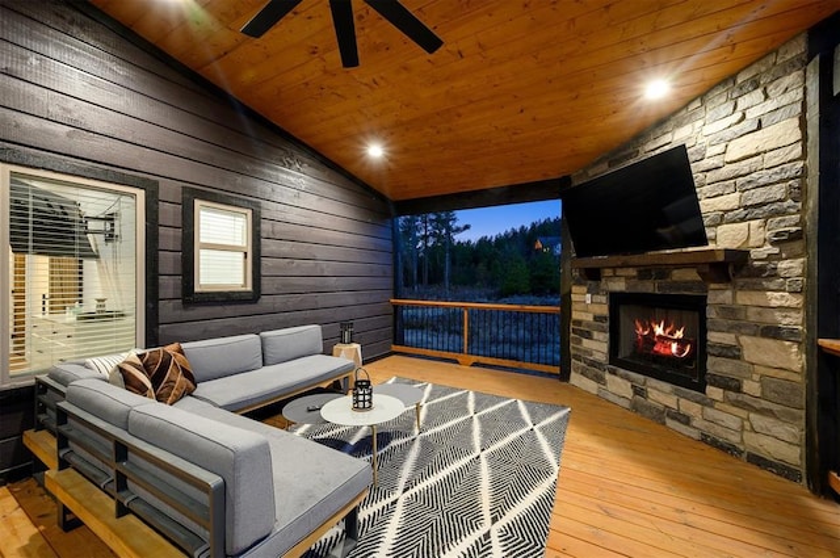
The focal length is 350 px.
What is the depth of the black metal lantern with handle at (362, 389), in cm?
234.6
